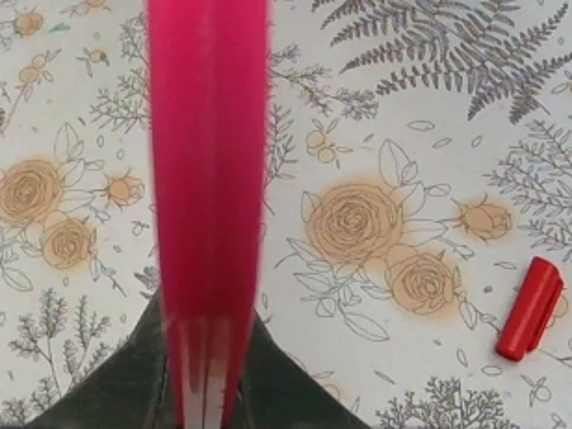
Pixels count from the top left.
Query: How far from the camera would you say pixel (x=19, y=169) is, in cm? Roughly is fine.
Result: approximately 38 centimeters
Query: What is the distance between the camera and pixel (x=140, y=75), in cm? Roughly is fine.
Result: approximately 39 centimeters
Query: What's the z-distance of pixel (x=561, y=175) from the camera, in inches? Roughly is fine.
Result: approximately 13 inches
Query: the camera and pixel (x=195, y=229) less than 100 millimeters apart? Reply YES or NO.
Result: YES
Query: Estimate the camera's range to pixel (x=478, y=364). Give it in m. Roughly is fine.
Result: approximately 0.30 meters
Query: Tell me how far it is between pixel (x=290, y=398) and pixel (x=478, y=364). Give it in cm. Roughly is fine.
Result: approximately 23 centimeters
